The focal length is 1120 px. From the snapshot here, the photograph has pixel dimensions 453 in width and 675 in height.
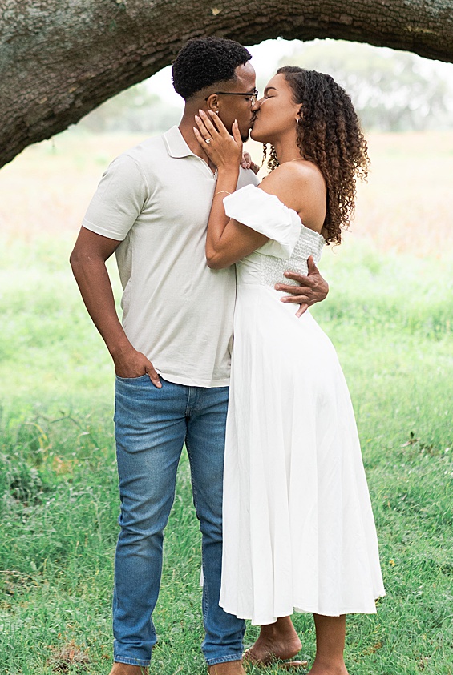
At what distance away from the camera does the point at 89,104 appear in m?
5.70

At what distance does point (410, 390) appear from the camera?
831 cm

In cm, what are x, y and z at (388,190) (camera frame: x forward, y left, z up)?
(2272, -329, 299)

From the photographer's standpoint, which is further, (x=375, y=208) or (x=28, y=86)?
(x=375, y=208)

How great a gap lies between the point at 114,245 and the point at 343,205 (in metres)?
0.87

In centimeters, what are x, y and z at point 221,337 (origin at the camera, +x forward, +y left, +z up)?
(387, 2, 0)

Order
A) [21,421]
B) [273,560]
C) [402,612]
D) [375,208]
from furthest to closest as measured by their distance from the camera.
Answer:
[375,208]
[21,421]
[402,612]
[273,560]

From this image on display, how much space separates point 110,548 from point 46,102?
2.17 metres

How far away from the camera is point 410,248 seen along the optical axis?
16.1 metres

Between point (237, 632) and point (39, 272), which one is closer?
point (237, 632)

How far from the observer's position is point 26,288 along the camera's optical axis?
46.6 ft

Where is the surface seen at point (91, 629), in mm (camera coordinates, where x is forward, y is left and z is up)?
(4409, 520, -1108)

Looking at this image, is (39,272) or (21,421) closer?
(21,421)

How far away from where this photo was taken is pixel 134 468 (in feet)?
12.6

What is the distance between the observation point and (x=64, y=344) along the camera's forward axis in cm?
1154

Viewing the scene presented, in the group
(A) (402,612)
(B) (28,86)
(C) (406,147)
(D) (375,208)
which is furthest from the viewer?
(C) (406,147)

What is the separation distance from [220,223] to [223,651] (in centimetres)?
145

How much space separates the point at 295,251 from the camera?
385 centimetres

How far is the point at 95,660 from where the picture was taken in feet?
13.7

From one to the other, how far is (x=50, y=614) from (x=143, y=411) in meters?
1.16

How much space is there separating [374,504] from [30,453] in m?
2.07

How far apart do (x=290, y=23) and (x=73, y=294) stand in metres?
8.78

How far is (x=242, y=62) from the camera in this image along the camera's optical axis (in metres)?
3.78
